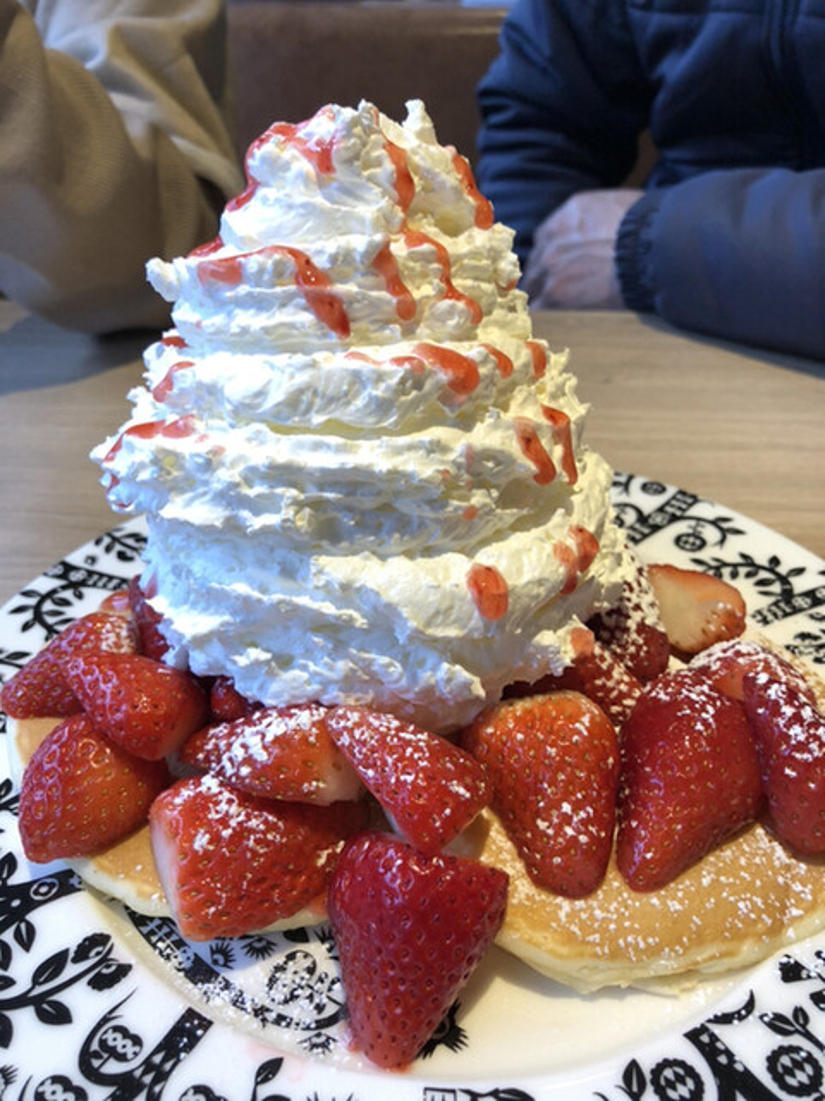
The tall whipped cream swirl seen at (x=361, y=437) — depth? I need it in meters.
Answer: 0.259 meters.
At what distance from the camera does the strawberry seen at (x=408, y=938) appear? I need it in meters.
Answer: 0.235 meters.
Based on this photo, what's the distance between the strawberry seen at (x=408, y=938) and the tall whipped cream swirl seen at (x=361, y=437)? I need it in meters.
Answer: 0.101 meters.
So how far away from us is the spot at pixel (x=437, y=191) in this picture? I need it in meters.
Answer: 0.274 meters.
